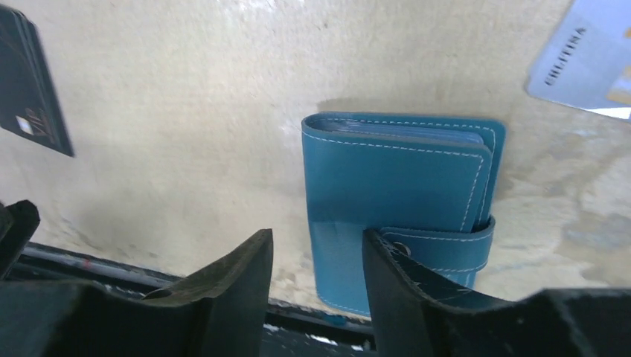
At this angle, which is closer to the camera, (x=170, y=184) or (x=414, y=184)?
(x=414, y=184)

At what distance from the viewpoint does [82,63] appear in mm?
173

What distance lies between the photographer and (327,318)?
8.69 inches

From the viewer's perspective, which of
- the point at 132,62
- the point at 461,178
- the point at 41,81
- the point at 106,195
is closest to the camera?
the point at 461,178

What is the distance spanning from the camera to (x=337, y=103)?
13.8 cm

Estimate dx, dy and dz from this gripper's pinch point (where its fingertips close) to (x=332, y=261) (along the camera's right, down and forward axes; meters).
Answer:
(0.007, 0.011, 0.007)

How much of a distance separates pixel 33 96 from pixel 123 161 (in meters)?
0.066

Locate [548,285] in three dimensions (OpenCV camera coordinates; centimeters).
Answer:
(10.6, 4.8, 14.9)

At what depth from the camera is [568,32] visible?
3.92 inches

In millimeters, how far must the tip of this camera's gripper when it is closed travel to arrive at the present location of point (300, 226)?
35

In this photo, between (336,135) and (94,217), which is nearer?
(336,135)

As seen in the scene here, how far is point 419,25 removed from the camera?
11.3 cm

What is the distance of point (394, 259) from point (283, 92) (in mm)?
86

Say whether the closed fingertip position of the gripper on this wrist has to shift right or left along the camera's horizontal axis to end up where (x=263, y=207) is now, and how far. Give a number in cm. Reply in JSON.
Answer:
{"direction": "left", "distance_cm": 3.1}

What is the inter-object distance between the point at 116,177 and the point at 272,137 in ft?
0.422

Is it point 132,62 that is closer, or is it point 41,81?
point 132,62

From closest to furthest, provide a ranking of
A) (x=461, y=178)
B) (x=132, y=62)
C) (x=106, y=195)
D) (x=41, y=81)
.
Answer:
1. (x=461, y=178)
2. (x=132, y=62)
3. (x=41, y=81)
4. (x=106, y=195)

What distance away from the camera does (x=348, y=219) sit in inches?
5.52

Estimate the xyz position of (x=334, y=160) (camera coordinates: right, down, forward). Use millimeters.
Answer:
(5, -9, 127)

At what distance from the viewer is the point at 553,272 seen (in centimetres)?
14.4

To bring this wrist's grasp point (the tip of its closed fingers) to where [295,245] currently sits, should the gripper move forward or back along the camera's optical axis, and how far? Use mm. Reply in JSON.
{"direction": "forward", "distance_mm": 42}

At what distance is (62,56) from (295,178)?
0.146m

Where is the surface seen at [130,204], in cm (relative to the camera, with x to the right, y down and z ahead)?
(-13.4, 1.5, 22.5)

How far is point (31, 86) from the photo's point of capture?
0.192 meters

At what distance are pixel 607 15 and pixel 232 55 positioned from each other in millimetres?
133

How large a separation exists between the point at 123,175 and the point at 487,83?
21.5 cm

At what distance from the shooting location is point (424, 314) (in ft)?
0.200
